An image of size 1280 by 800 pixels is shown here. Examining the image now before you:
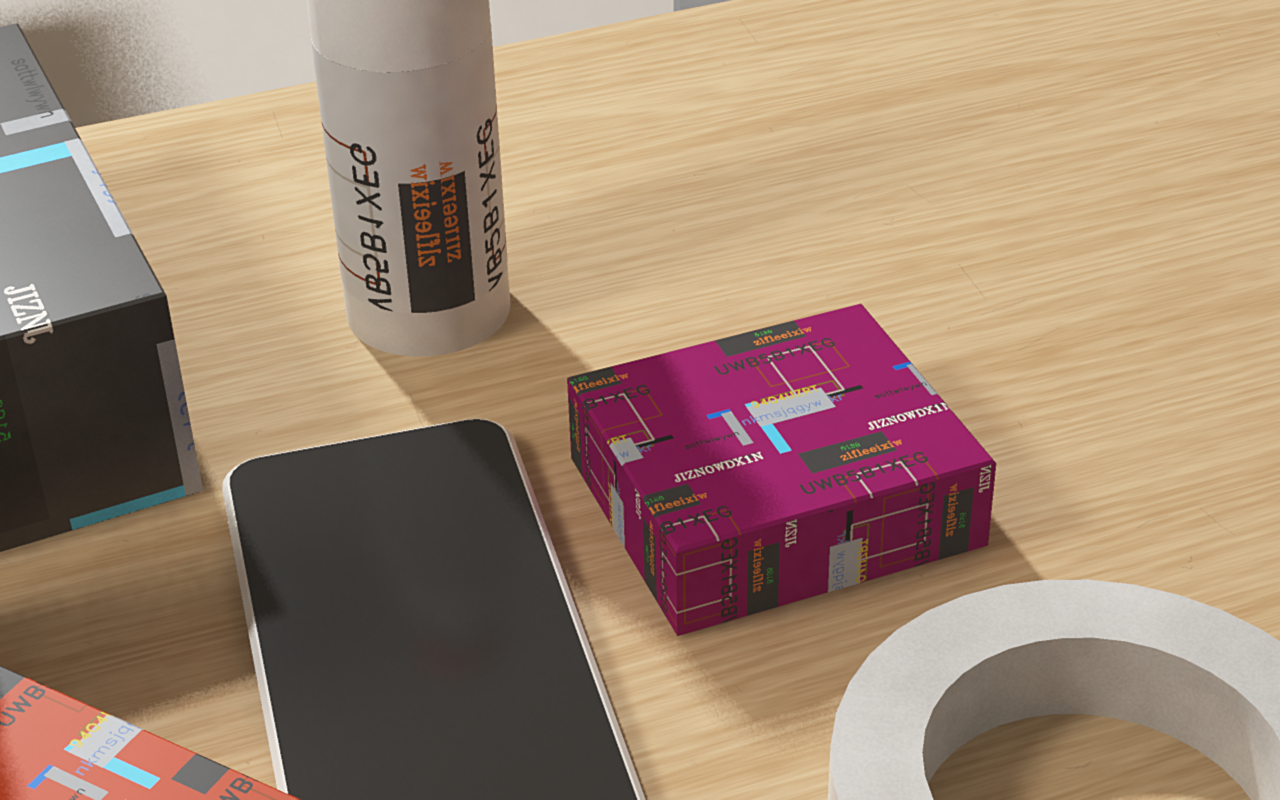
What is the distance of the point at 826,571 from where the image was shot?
0.526 m

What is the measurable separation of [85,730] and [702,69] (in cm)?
39.5

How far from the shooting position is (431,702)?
493mm

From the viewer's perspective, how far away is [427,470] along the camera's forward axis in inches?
22.01

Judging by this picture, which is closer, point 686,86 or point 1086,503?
point 1086,503

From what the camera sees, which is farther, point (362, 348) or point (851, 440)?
point (362, 348)

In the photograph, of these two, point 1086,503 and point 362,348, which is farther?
point 362,348

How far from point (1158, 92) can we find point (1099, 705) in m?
0.294

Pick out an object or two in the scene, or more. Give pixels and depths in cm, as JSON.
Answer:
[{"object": "box", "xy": [777, 466], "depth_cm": 52.6}]

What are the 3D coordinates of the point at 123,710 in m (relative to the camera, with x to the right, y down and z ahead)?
(-0.120, 0.072, 0.504)

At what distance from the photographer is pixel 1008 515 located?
0.553m

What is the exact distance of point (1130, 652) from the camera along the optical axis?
483 mm

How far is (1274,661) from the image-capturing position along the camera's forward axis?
475mm

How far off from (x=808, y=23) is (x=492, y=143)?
0.213 m

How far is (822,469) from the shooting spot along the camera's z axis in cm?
52.5

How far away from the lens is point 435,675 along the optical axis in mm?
500

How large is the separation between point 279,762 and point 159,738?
0.073m

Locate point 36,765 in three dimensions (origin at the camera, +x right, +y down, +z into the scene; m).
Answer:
(-0.112, 0.068, 0.404)
